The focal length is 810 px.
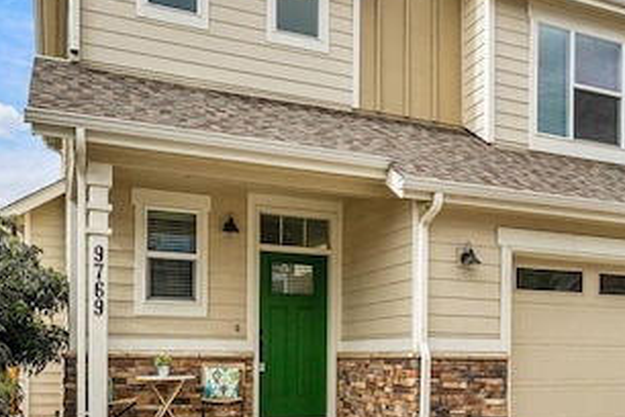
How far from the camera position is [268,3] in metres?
9.20

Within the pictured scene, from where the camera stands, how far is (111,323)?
27.9 feet

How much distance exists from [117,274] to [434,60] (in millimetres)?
4493

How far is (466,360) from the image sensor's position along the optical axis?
25.2 feet

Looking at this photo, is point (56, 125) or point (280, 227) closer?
point (56, 125)

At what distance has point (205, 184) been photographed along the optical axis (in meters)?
8.83

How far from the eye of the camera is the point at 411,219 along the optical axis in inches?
306

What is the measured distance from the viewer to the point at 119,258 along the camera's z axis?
8.59 meters

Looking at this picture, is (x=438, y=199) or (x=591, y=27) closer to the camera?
(x=438, y=199)

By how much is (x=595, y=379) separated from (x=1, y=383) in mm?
5767

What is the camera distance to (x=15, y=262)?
7.23 meters

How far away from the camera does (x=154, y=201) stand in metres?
8.75

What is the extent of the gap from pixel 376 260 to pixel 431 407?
1.73 metres

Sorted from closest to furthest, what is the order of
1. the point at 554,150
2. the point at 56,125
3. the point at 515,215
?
the point at 56,125, the point at 515,215, the point at 554,150

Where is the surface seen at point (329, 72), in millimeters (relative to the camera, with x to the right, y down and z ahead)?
(213, -1563, 9331)

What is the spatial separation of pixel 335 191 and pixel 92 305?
2513mm

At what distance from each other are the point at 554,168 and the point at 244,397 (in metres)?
4.29

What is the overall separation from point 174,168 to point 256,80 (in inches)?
76.0

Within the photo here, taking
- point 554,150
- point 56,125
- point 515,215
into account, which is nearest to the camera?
point 56,125

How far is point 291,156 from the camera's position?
747cm

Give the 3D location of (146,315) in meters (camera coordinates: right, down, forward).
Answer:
(-1.70, 1.11, 8.62)

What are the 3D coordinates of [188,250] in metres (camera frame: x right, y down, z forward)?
(-1.31, 0.45, 8.91)

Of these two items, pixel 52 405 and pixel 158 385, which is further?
pixel 52 405
